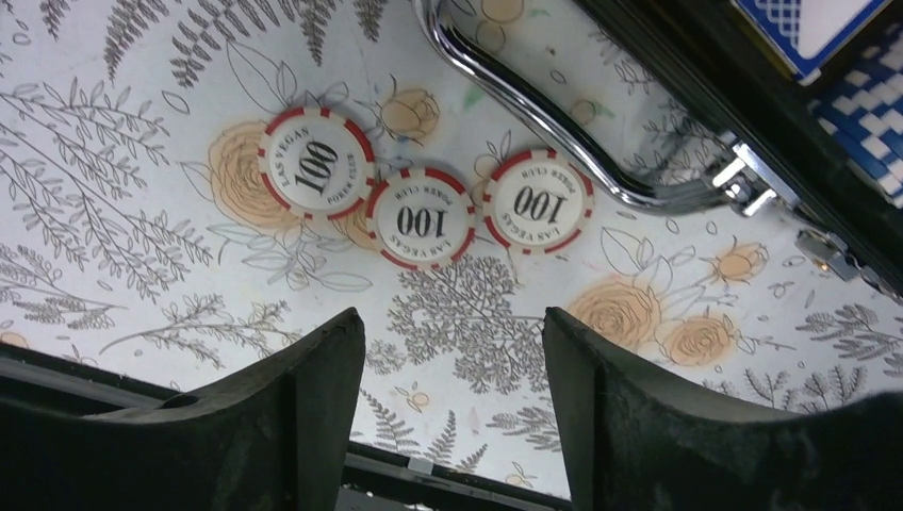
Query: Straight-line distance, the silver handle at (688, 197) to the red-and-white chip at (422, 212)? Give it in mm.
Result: ~89 millimetres
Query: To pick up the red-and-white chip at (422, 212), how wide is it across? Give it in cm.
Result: ~3.9 centimetres
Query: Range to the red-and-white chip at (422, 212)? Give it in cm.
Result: ~16.8 centimetres
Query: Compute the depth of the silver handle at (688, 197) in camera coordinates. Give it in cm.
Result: ~14.6 centimetres
